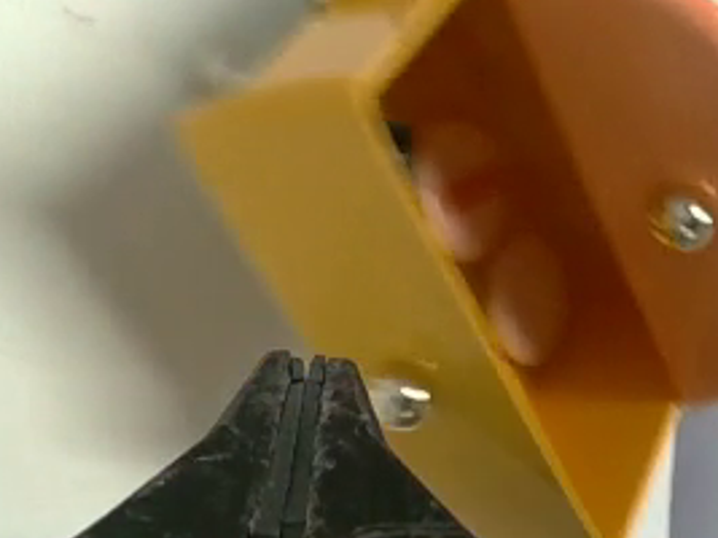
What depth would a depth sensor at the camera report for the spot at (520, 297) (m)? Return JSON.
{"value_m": 0.462}

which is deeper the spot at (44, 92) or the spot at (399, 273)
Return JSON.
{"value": "spot at (44, 92)"}

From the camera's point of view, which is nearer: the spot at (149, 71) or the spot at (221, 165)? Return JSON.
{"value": "spot at (221, 165)"}

